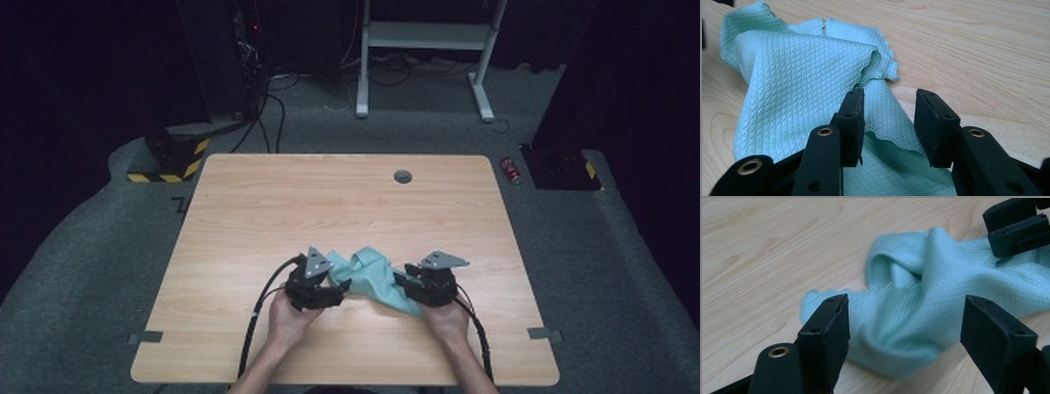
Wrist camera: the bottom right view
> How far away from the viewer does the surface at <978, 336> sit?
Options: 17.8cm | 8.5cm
8.5cm
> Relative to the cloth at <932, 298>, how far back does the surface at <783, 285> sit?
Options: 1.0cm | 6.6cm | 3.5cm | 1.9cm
6.6cm
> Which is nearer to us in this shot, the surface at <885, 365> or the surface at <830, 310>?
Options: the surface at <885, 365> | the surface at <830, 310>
the surface at <830, 310>
